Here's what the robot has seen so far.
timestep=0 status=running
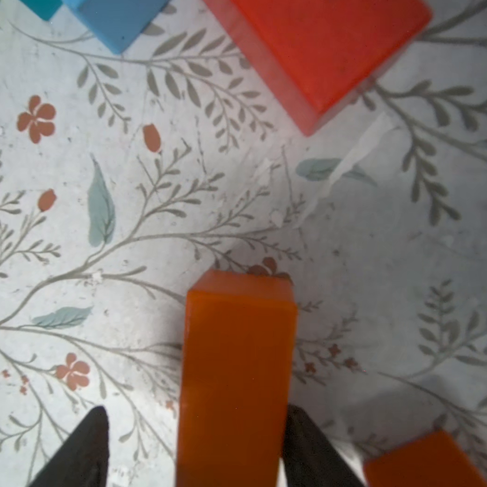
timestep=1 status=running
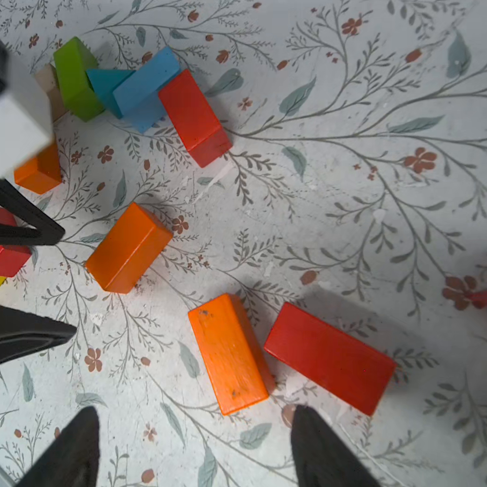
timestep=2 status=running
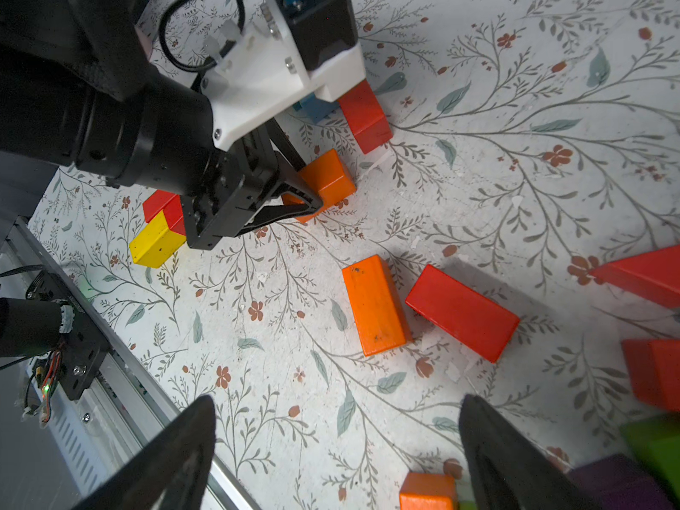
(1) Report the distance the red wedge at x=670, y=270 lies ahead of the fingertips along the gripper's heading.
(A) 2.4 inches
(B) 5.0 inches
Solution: A
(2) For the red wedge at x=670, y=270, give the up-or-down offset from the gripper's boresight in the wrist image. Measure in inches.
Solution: Up 0.6 inches
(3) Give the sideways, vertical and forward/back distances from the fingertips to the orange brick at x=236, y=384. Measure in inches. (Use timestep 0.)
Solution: Right 0.4 inches, up 0.8 inches, back 0.1 inches
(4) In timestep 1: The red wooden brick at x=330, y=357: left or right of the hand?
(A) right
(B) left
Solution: A
